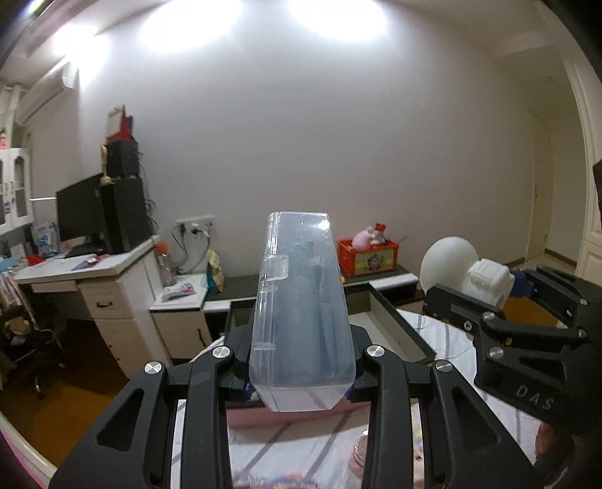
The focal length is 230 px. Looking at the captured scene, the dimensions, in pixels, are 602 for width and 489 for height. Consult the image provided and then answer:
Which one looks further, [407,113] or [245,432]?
[407,113]

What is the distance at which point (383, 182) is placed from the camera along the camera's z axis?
1387 millimetres

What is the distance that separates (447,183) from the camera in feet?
4.790

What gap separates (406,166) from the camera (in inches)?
54.17

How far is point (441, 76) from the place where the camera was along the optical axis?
1196mm

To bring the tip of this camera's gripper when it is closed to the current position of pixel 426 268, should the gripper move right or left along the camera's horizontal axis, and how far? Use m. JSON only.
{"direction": "right", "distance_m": 0.083}

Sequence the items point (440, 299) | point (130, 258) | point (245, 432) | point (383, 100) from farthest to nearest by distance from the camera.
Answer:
point (383, 100)
point (130, 258)
point (245, 432)
point (440, 299)

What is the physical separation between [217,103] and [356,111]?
0.836 metres

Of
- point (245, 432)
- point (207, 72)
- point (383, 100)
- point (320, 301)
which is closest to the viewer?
point (320, 301)

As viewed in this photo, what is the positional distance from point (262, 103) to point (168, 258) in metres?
1.056

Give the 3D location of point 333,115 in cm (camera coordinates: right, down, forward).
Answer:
(22.7, -79.4, 121.8)

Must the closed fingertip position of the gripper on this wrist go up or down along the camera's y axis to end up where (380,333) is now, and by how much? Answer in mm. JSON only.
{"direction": "down", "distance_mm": 118}

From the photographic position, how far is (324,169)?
4.295 ft

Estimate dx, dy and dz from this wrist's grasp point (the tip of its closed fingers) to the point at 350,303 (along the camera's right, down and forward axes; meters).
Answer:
(0.112, 0.078, 0.318)

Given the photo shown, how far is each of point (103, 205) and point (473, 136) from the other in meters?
2.653

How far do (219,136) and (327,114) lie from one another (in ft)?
2.116

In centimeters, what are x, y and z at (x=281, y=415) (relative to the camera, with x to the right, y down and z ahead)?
(-1.6, 19.6, 21.8)

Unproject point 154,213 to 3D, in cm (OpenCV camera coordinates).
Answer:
(-86.0, -21.2, 122.3)

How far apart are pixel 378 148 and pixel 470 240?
48.29 inches

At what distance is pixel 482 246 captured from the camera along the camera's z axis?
1702mm

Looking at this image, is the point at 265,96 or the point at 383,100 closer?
the point at 265,96

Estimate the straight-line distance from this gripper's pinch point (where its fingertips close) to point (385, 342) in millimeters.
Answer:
296

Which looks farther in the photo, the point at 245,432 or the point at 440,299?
the point at 245,432

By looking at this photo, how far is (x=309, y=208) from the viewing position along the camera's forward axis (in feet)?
4.477

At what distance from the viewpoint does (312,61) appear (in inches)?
42.98

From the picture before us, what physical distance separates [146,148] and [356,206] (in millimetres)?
1366

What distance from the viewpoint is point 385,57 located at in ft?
3.689
